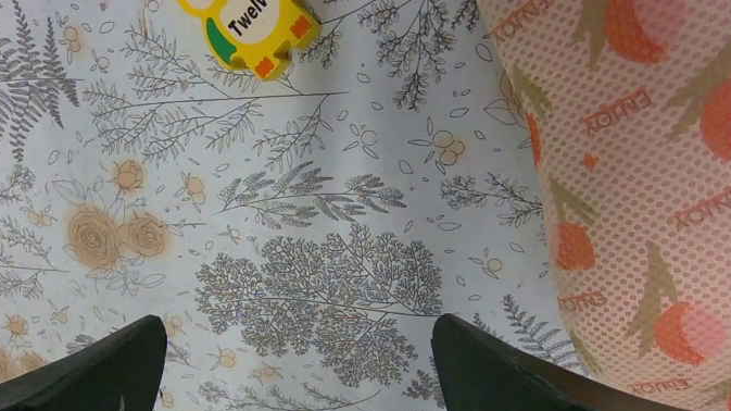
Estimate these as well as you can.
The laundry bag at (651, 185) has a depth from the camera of 17 cm.
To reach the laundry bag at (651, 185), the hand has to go right.
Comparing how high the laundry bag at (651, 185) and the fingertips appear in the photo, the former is higher.
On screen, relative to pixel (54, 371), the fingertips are higher.
